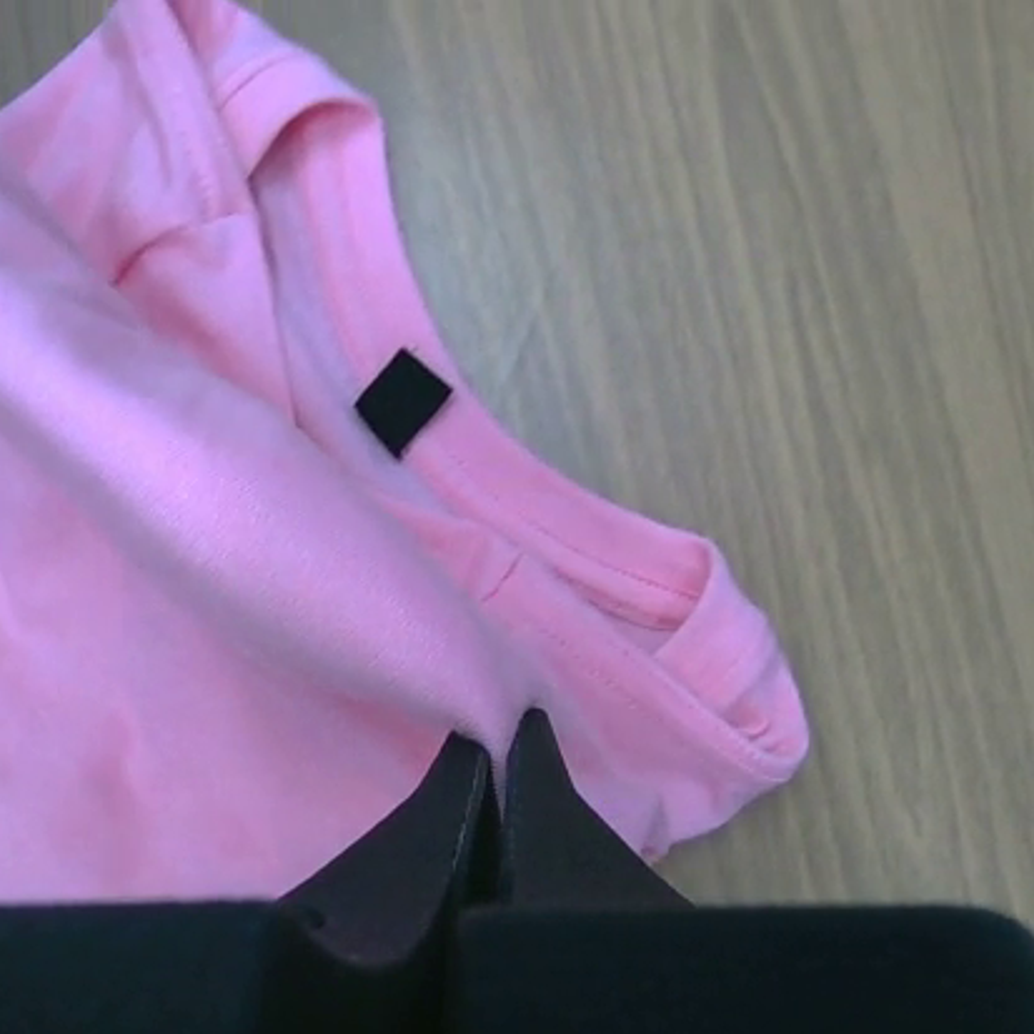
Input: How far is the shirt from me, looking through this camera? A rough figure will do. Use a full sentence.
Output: Seen from the camera, the shirt lies at a depth of 210 millimetres.
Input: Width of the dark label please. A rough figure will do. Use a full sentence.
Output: The real width of the dark label is roughly 20 millimetres.
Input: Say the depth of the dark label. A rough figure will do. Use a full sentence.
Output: Relative to the camera, the dark label sits at a depth of 226 millimetres.
